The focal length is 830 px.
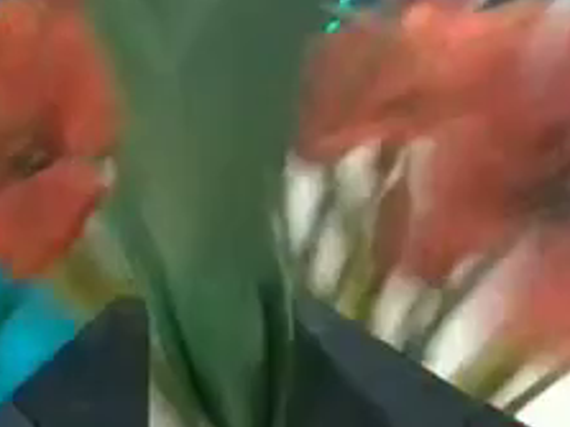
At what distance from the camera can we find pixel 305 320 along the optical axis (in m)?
0.099

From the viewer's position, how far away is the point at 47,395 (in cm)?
7.3

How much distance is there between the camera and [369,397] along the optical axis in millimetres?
79

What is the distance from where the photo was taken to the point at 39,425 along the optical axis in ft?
0.221

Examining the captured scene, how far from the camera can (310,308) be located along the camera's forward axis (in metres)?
0.102

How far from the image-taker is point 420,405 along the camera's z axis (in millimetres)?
78

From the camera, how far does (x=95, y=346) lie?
0.085 meters

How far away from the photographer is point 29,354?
301mm

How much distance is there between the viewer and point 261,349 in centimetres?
10.5
